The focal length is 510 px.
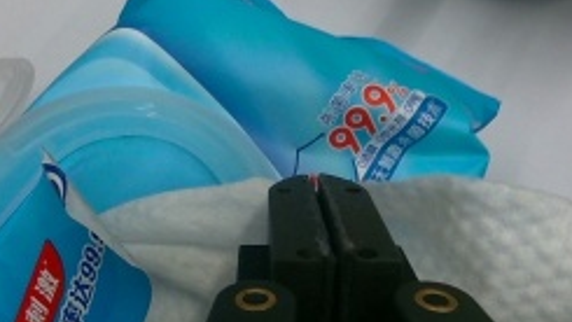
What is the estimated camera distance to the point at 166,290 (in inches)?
3.90

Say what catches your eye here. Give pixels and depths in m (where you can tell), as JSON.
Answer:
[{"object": "white wipe", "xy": [521, 253]}, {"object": "blue wipes pack", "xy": [241, 52], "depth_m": 0.130}]

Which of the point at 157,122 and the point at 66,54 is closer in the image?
the point at 157,122

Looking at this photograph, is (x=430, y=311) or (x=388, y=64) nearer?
(x=430, y=311)

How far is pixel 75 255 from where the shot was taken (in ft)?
0.366

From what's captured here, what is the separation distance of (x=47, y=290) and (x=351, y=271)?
70mm

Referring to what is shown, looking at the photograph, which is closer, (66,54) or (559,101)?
(559,101)

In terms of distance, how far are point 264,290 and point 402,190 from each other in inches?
1.60

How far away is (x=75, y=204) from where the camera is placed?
11.3cm

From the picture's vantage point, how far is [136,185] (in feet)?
0.396

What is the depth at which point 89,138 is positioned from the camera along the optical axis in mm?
119

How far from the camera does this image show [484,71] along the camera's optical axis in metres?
0.209

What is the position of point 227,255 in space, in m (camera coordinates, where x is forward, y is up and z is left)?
(0.098, -0.018, 0.011)

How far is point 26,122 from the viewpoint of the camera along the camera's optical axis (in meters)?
0.116

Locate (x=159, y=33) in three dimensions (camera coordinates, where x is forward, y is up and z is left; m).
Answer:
(0.130, 0.033, 0.032)

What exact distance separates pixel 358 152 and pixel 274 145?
22 millimetres

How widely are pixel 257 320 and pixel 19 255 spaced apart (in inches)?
2.66

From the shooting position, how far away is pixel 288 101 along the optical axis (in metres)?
0.129
